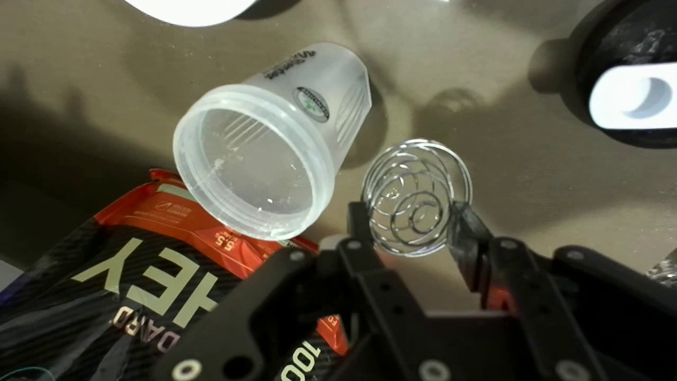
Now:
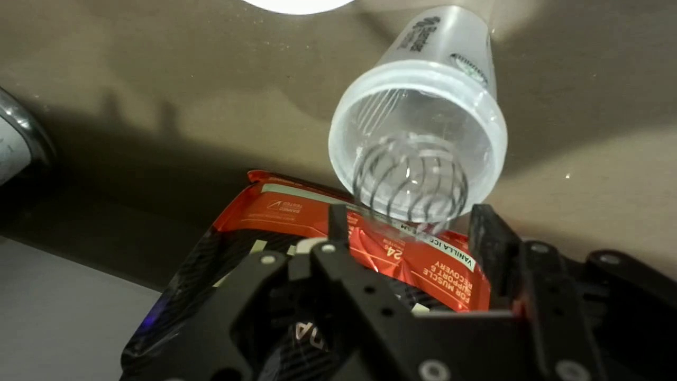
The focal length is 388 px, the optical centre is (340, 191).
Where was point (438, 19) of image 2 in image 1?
[313, 54]
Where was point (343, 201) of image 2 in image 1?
hidden
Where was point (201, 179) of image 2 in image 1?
[106, 170]
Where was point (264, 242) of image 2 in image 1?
[140, 241]
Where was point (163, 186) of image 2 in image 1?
[67, 171]
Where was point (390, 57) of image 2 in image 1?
[246, 80]
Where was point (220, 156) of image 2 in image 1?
[125, 149]
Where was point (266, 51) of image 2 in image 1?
[171, 53]
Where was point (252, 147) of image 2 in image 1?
[156, 145]
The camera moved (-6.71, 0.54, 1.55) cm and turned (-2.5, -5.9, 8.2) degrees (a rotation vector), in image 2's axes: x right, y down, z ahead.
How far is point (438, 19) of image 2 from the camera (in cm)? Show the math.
Same point in image 1: (313, 54)
Lens distortion: small
Without the rotation = (313, 54) rotated by (2.5, 5.9, -8.2) degrees = (332, 38)
Shift in x = 332 - 438 = -106 px
Pixels from centre = 332 - 340 = -8 px
Depth = (focal length * move right - pixels from centre * move ahead) / shift = (388 * (-6.71) - (-8) * 1.55) / (-106) = (-2603.48 - (-12.4)) / (-106) = -2591.08 / (-106) = 24.4 cm
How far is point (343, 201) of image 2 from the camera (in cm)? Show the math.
Same point in image 1: hidden, so can't triangulate
Depth by eye ~ 40.5 cm
